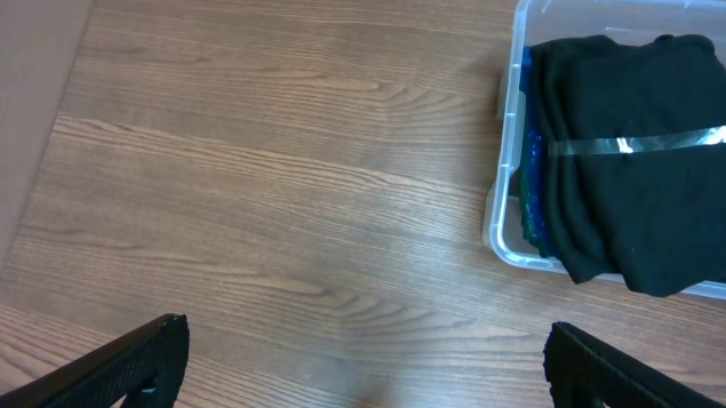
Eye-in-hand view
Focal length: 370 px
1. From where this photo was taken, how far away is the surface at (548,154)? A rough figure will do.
roughly 331 mm
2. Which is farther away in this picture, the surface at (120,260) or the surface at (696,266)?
the surface at (120,260)
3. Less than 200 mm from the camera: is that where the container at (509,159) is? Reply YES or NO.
NO
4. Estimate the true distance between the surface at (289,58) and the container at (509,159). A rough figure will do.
roughly 350 mm
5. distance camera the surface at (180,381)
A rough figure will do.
roughly 93 mm
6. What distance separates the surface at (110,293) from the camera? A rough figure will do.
roughly 507 mm
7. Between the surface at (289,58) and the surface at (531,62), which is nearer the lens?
the surface at (531,62)
